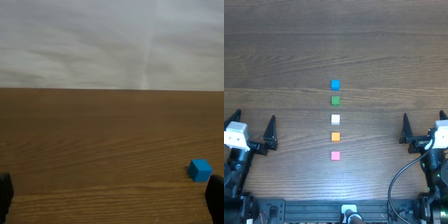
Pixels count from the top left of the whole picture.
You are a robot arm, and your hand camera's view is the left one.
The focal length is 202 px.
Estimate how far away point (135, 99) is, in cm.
60.6
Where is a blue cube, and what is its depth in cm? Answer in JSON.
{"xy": [200, 169], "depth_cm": 33.2}
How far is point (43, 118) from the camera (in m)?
0.47
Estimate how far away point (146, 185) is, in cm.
32.4
